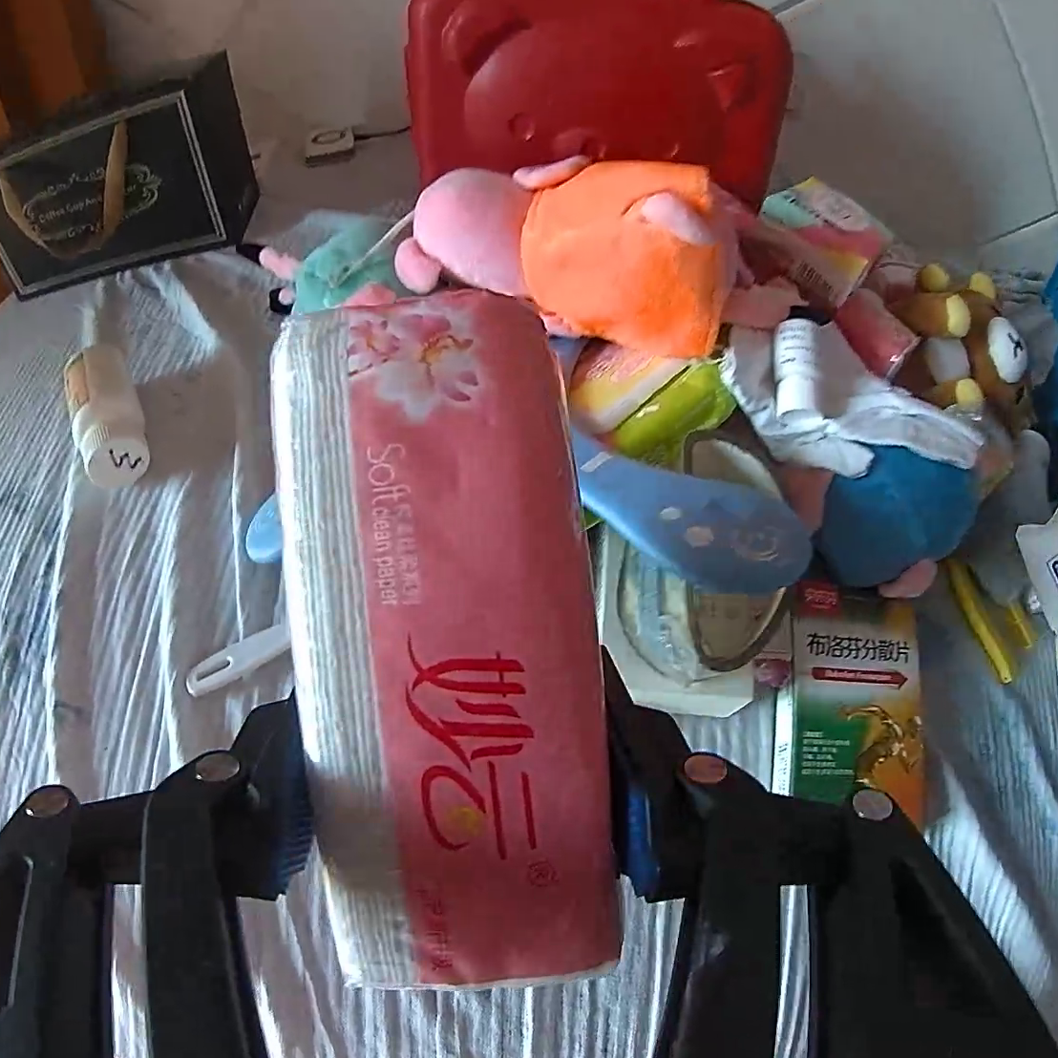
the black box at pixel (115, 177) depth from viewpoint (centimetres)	37.9
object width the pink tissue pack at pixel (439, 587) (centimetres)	4.6
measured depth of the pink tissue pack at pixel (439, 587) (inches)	3.3
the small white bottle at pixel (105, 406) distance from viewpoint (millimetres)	311
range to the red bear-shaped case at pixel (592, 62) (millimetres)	300
